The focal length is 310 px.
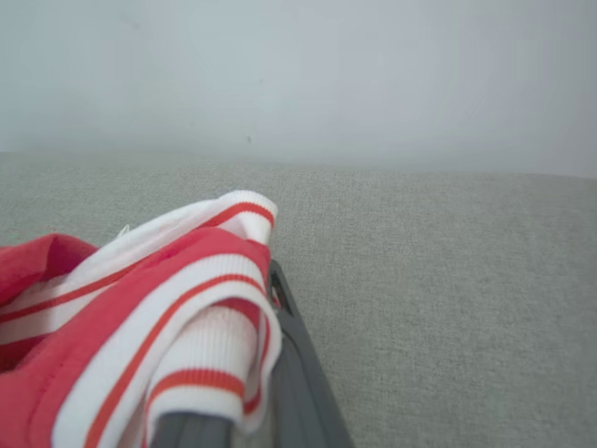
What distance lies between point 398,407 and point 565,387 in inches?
3.39

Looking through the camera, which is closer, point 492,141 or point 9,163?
point 9,163

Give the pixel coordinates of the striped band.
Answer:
(209, 293)

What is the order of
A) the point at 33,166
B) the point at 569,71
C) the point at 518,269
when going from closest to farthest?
the point at 518,269
the point at 33,166
the point at 569,71

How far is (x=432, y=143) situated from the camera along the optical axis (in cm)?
45.6

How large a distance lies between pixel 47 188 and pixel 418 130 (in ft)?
1.49

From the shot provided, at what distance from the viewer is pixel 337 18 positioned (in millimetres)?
360

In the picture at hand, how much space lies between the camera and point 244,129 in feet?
1.57

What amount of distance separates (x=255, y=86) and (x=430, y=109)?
0.756ft

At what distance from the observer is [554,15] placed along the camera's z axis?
0.33m

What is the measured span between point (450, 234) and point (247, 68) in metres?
0.33

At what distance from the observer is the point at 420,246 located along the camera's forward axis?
221mm

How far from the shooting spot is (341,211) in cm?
24.6

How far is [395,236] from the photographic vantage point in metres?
0.23

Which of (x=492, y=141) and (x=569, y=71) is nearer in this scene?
(x=569, y=71)

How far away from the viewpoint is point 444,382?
6.25 inches

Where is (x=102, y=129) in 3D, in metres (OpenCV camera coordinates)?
(-0.351, -0.171, 0.515)

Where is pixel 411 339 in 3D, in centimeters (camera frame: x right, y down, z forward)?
(6.3, 6.5, 17.4)
